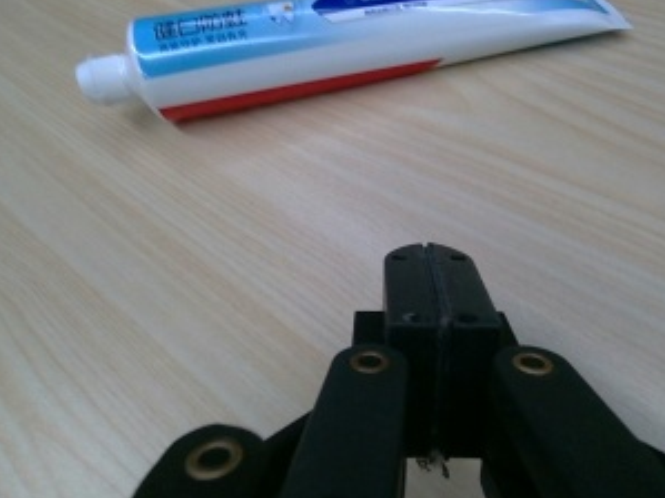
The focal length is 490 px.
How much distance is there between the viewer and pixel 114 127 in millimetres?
209

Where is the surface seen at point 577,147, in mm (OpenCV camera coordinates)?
(85, -35, 161)

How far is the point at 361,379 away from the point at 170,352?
0.100m

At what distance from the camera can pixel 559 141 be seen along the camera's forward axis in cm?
16.4

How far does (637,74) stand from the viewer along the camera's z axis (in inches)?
6.78

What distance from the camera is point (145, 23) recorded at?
18.2 cm

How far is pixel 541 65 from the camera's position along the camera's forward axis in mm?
183

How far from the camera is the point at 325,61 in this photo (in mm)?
181

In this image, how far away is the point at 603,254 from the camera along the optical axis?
0.460 ft

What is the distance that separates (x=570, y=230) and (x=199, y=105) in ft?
0.462

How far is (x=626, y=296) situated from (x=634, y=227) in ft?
0.080

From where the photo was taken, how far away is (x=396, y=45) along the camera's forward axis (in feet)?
0.589

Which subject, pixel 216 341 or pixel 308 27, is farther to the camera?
pixel 308 27

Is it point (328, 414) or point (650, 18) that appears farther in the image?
point (650, 18)

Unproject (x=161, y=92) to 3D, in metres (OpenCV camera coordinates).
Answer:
(-0.062, -0.057, 0.182)

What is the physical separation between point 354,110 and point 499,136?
0.057m

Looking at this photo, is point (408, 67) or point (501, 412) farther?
point (408, 67)

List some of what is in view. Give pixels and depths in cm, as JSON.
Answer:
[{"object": "toothpaste tube", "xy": [350, 36], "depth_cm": 17.8}]
